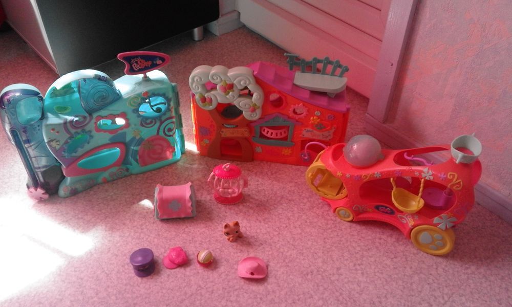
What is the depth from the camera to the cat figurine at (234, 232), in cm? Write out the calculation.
Edges: (229, 222), (235, 241)
Real size parallel to the image plane ≈ 3.6 cm
Apparent size = sqrt((235 - 229)^2 + (241 - 222)^2) = 20 px
Focal length ≈ 430 px
Distance from the camera = focal length * real size / apparent size = 430 * 3.6 / 20 = 77.4 cm
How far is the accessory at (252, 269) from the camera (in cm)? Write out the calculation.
Edges: (237, 267), (267, 267)
Real size parallel to the image plane ≈ 5.2 cm
Apparent size = 267 - 237 = 30 px
Distance from the camera = focal length * real size / apparent size = 430 * 5.2 / 30 = 74.5 cm
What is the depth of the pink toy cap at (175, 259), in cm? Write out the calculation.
Edges: (162, 262), (187, 253)
Real size parallel to the image plane ≈ 4.5 cm
Apparent size = sqrt((187 - 162)^2 + (262 - 253)^2) = 27 px
Distance from the camera = focal length * real size / apparent size = 430 * 4.5 / 27 = 71.7 cm
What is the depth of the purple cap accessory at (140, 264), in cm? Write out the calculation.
Edges: (142, 247), (142, 277)
Real size parallel to the image plane ≈ 5.1 cm
Apparent size = 277 - 247 = 30 px
Distance from the camera = focal length * real size / apparent size = 430 * 5.1 / 30 = 73.1 cm
